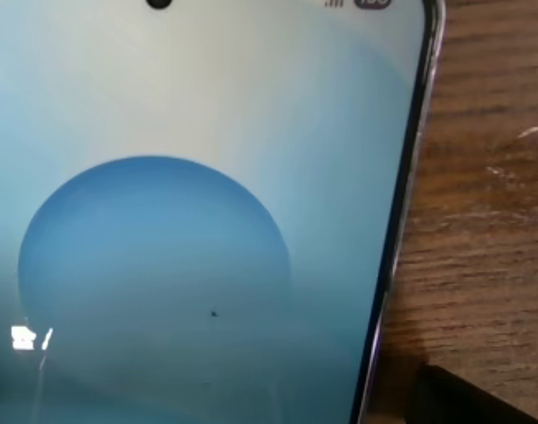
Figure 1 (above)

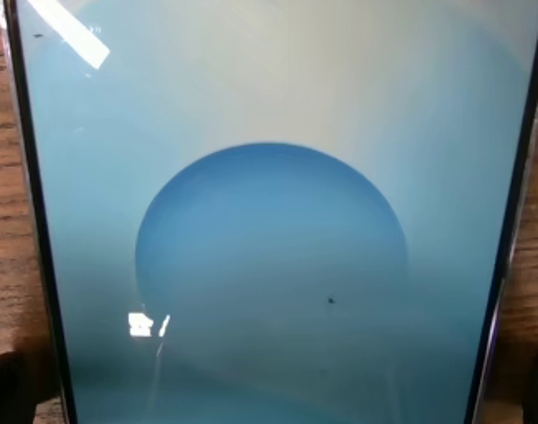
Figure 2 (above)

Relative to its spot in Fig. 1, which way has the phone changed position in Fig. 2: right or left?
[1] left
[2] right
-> [2] right
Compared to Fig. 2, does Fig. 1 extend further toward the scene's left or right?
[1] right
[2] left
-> [1] right
